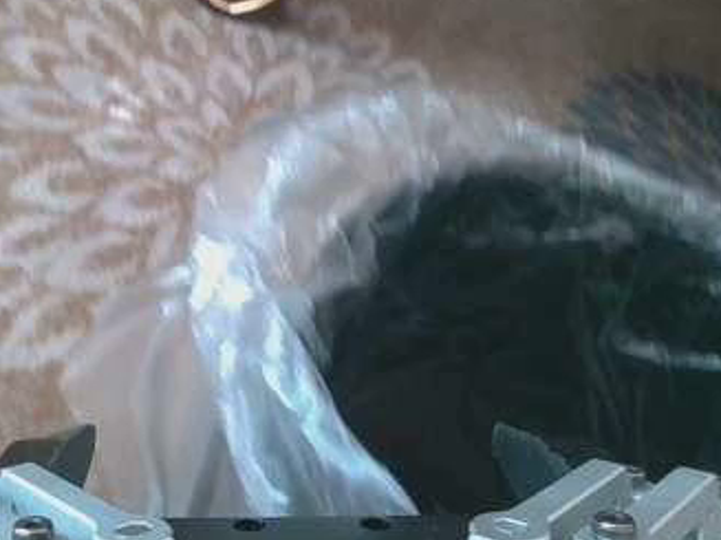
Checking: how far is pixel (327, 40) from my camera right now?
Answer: It's about 70.6cm away.
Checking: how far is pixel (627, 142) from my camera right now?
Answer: It's about 80.2cm away.
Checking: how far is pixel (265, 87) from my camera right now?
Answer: It's about 64.1cm away.
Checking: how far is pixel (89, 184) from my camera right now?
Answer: It's about 52.1cm away.
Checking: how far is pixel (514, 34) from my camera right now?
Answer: It's about 82.6cm away.
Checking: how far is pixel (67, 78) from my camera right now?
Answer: It's about 56.2cm away.
